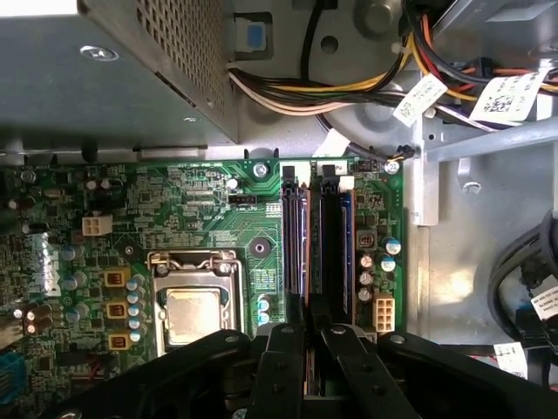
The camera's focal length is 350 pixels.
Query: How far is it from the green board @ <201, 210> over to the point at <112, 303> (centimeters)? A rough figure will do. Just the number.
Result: 7
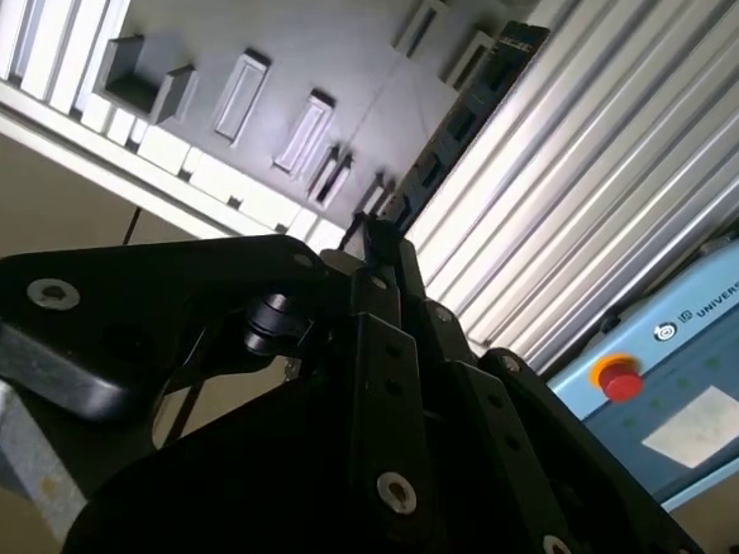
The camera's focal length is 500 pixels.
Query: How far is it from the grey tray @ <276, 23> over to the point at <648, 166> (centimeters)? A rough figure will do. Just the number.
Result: 27
